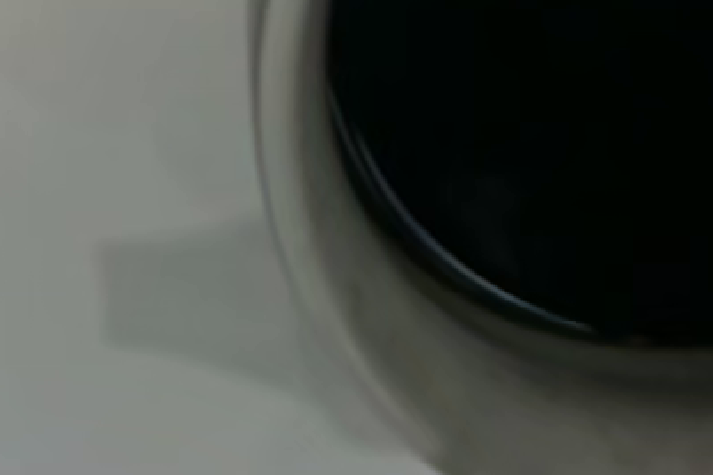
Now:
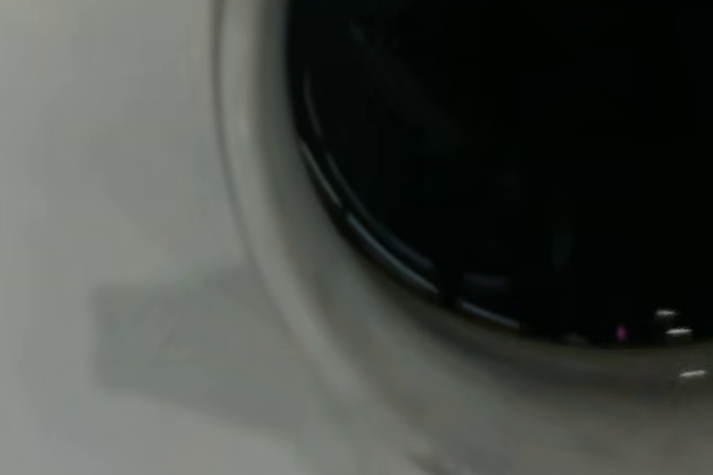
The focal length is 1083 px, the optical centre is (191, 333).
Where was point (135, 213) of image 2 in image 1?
out of view
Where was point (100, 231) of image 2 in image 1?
out of view
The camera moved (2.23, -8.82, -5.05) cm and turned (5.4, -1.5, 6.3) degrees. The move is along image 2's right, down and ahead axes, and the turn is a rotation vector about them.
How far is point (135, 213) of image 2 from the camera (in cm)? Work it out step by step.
Same point in image 1: out of view, so can't triangulate
Depth ≈ 20.0 cm
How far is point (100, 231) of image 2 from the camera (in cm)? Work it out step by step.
Same point in image 1: out of view, so can't triangulate
Depth ≈ 20.3 cm
